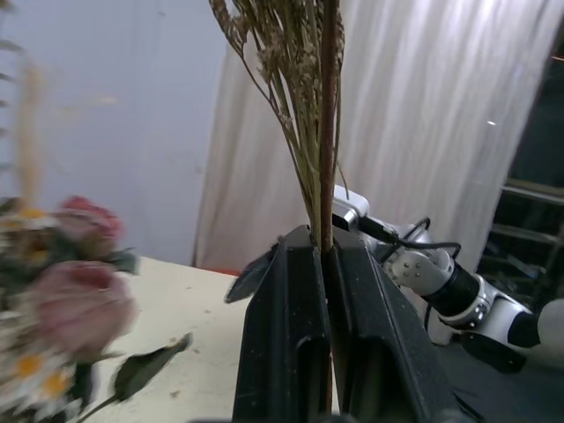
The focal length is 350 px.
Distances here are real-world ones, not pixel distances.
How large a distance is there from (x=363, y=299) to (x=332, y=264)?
0.011m

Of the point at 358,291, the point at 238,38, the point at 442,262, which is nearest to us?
the point at 358,291

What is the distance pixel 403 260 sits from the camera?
0.367 metres

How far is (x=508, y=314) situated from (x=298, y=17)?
16.18 inches

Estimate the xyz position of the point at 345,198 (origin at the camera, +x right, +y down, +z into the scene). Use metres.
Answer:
(0.062, -0.014, 0.335)

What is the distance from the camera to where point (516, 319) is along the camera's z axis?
366 mm

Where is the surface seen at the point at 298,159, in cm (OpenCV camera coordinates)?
(0.4, -1.2, 7.9)

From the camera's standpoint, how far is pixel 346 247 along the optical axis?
0.259 ft

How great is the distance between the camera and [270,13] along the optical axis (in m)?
0.078

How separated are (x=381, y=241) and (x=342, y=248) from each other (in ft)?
0.939

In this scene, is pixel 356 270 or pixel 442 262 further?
pixel 442 262

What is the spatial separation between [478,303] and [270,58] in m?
0.386

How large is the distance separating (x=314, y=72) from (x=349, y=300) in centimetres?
4.8

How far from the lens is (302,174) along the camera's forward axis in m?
0.079

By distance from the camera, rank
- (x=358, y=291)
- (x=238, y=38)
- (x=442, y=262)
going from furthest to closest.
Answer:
(x=442, y=262)
(x=238, y=38)
(x=358, y=291)

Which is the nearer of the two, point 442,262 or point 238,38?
point 238,38

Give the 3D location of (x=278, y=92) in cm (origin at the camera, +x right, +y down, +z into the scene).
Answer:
(-0.1, -2.8, 8.1)

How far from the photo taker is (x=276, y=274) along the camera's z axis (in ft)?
0.245

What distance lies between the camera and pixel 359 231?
33.9cm

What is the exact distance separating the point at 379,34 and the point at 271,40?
1.471 metres

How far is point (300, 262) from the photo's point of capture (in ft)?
0.250

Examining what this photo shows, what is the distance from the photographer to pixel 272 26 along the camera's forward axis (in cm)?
7.9
